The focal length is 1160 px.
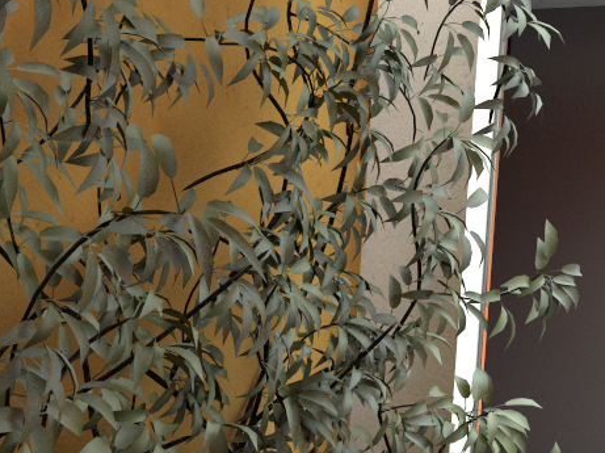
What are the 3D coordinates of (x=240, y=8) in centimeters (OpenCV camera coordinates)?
(-11, -40, 219)

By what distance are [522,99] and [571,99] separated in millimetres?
252

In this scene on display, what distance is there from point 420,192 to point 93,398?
0.92 meters

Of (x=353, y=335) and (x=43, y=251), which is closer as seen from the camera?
(x=43, y=251)

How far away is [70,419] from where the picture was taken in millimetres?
1232

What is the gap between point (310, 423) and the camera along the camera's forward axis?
1.94 metres

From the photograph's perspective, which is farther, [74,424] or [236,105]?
[236,105]

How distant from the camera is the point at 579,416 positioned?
5.58 metres

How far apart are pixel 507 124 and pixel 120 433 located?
1276 millimetres

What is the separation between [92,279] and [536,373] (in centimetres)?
479

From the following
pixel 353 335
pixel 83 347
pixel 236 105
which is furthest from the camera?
pixel 236 105

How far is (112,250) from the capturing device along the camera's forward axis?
119 cm

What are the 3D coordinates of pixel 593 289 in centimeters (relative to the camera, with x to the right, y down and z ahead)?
(141, 30, 558)

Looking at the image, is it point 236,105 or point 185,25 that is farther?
point 236,105

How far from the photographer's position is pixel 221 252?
2.17 meters

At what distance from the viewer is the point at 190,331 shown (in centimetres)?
142

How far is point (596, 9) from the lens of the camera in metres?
5.65

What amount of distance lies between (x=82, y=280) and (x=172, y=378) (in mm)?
390

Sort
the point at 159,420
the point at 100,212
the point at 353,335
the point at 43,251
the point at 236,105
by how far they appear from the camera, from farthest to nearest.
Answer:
the point at 236,105 > the point at 353,335 > the point at 100,212 > the point at 43,251 > the point at 159,420

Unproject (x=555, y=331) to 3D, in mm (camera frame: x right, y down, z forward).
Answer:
(1243, 515, 5662)

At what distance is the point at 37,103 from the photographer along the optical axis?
4.65 feet

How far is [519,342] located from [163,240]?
4.75 meters

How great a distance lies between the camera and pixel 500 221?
5.85 m
